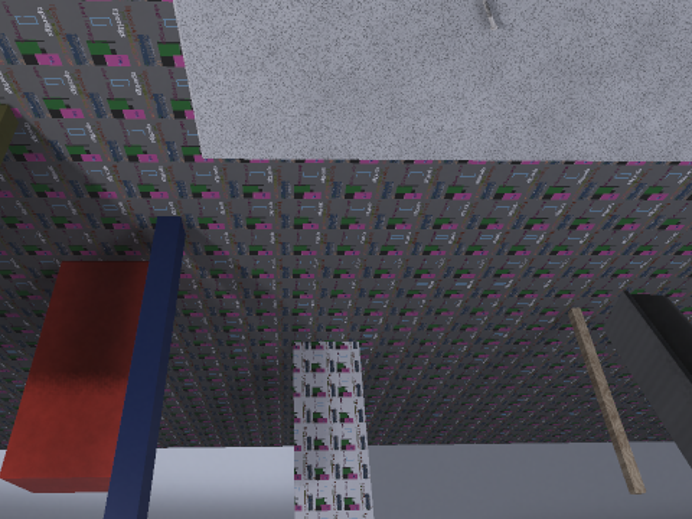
Which object has the greater depth, pixel (610, 41) or pixel (591, 273)?
Answer:
pixel (591, 273)
Which object has the greater depth, pixel (147, 131) or pixel (460, 152)?
Answer:
pixel (147, 131)
Which object has the greater depth, the bolt located at (489, 15) or pixel (100, 240)?
Answer:
pixel (100, 240)
Which object has the greater depth, pixel (196, 237) or pixel (304, 104)?
Answer:
pixel (196, 237)
